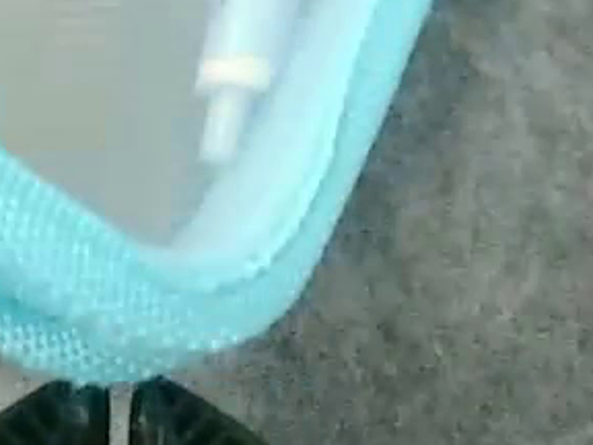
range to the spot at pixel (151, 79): 16.4 centimeters
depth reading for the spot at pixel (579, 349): 19.6 centimeters
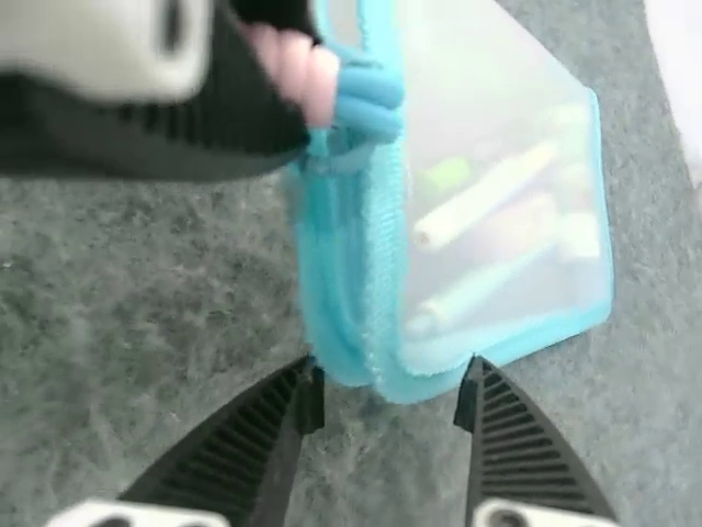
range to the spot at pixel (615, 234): 30.5 centimeters
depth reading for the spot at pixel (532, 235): 25.9 centimeters
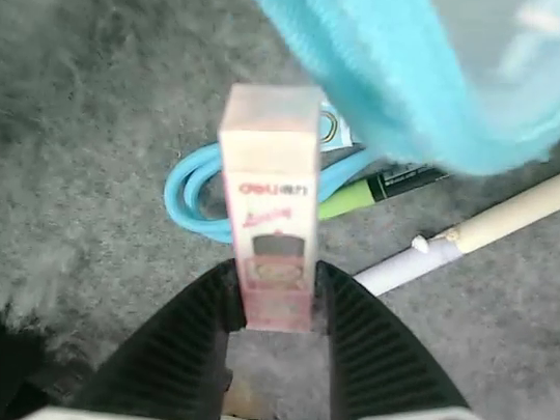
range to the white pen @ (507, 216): 17.9 centimeters
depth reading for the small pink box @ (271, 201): 10.1 centimeters
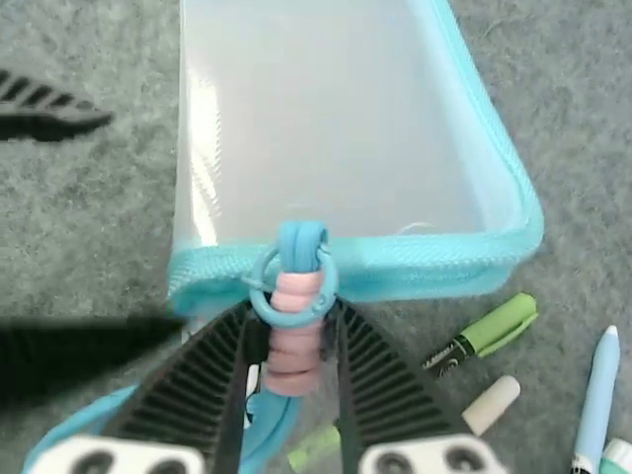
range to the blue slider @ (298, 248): 13.1 centimeters
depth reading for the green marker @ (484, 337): 21.9 centimeters
